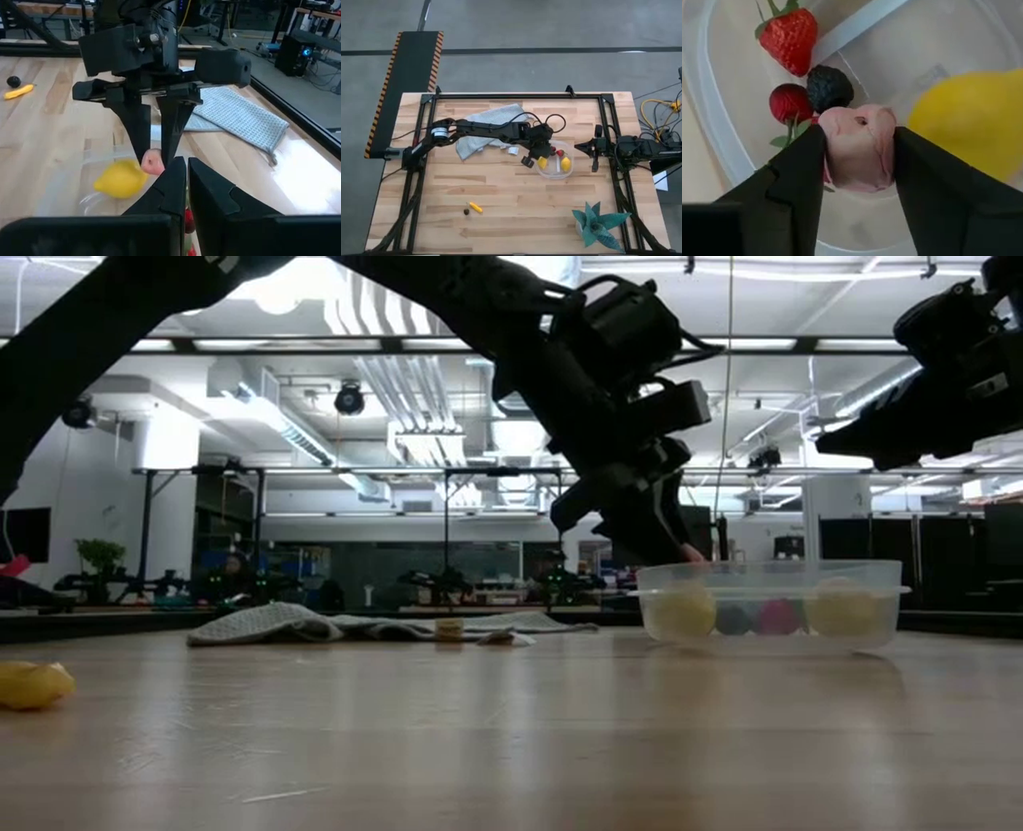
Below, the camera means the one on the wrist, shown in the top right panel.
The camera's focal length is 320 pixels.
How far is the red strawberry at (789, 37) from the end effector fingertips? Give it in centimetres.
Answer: 7.4
